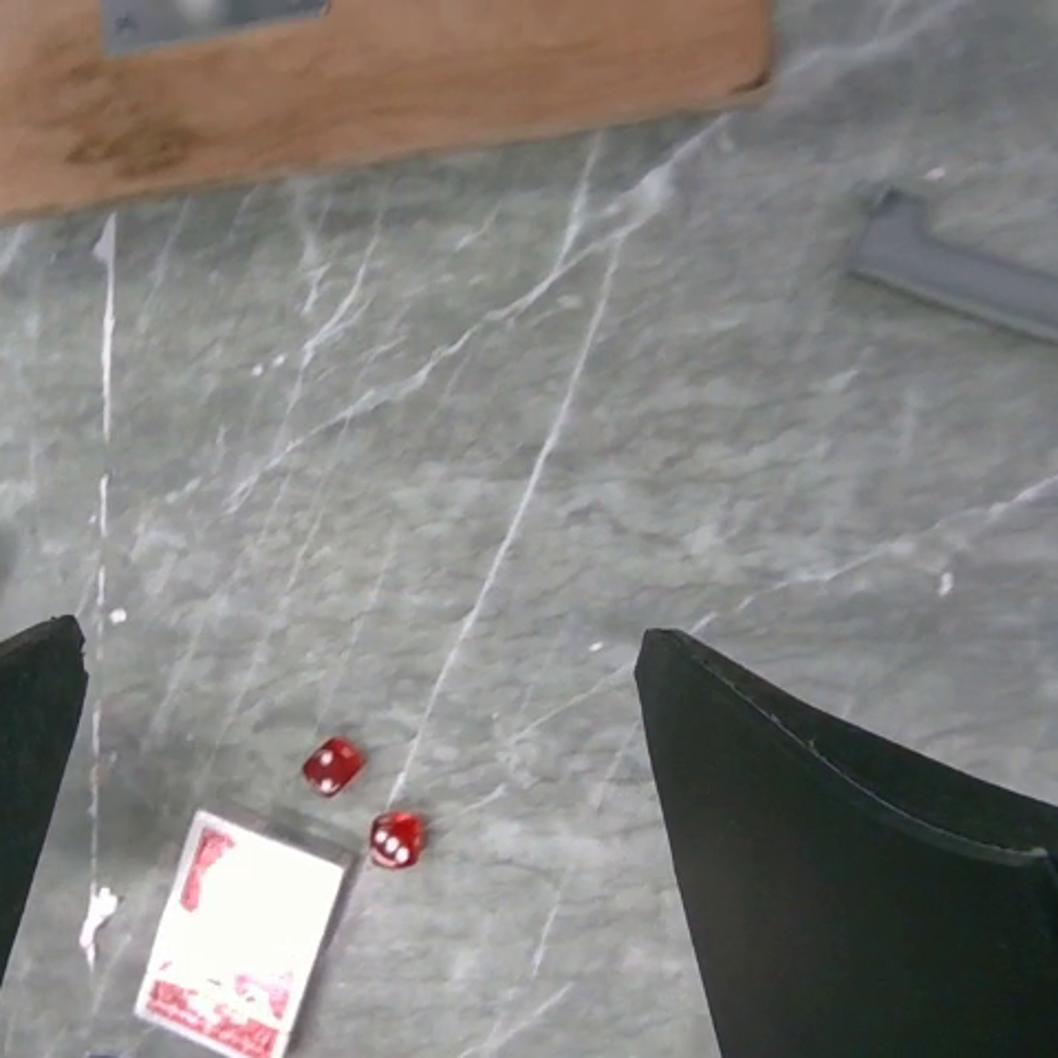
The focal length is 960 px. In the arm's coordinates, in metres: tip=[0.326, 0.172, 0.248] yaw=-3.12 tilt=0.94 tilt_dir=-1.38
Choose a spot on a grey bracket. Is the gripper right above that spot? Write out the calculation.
Grey bracket: pixel (1006, 285)
Spot straight below the gripper: (514, 601)
Error right in the picture ≈ 0.181 m
Error up in the picture ≈ 0.116 m
Picture right, in the arm's axes = (cos(yaw), sin(yaw)) = (cos(-3.12), sin(-3.12)) = (-1.000, -0.022)
Picture up, in the arm's axes = (-sin(yaw), cos(yaw)) = (0.022, -1.000)
Move = error right × picture right + error up × picture up = 0.181 × (-1.000, -0.022) + 0.116 × (0.022, -1.000) = (-0.178, -0.120) m
Target = tip + move = (0.326, 0.172) + (-0.178, -0.120) = (0.148, 0.052) m
Distance to move = √((-0.178)² + (-0.120)²) = 0.215 m
Lined up (within 0.02 m)? 0.215 ≥ 0.02, so no
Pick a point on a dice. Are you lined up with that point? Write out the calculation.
Dice: pixel (331, 763)
Spot straight below the gripper: (514, 601)
Error right in the picture ≈ -0.070 m
Error up in the picture ≈ -0.064 m
Picture right, in the arm's axes = (cos(yaw), sin(yaw)) = (cos(-3.12), sin(-3.12)) = (-1.000, -0.022)
Picture up, in the arm's axes = (-sin(yaw), cos(yaw)) = (0.022, -1.000)
Move = error right × picture right + error up × picture up = -0.070 × (-1.000, -0.022) + (-0.064) × (0.022, -1.000) = (0.069, 0.066) m
Target = tip + move = (0.326, 0.172) + (0.069, 0.066) = (0.395, 0.238) m
Distance to move = √(0.069² + 0.066²) = 0.095 m
Lined up (within 0.02 m)? 0.095 ≥ 0.02, so no
